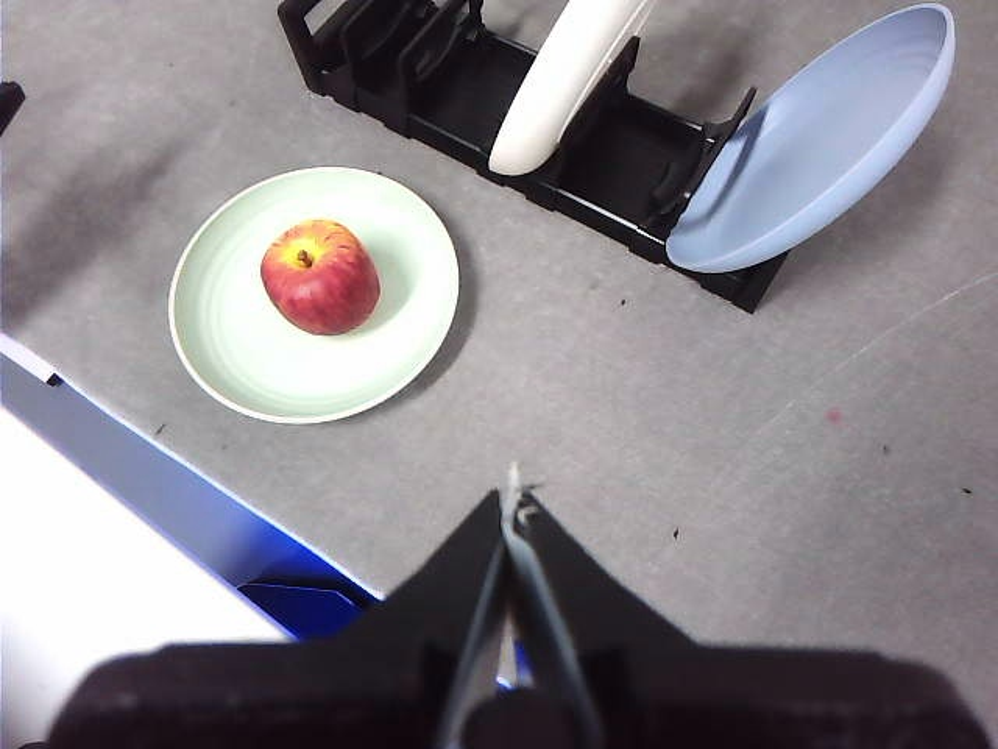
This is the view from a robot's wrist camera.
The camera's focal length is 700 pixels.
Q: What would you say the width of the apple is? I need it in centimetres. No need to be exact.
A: 7 cm
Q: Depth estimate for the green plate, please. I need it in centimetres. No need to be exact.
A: 49 cm
